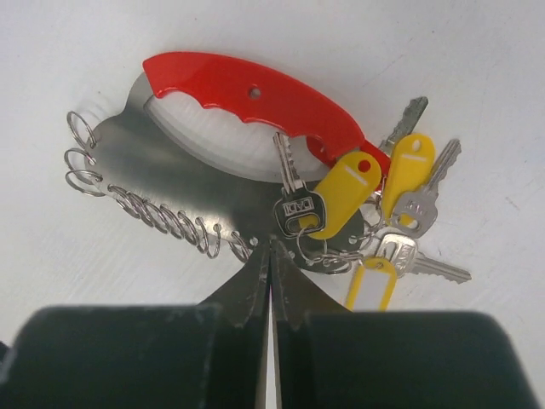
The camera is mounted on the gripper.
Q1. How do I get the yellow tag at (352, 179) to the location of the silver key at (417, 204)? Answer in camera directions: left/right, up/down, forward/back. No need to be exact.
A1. 4 cm right, then 1 cm down, then 1 cm forward

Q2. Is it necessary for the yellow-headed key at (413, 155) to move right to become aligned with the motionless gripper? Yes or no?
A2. no

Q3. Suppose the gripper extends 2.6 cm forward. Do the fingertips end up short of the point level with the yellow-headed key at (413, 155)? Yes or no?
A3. yes

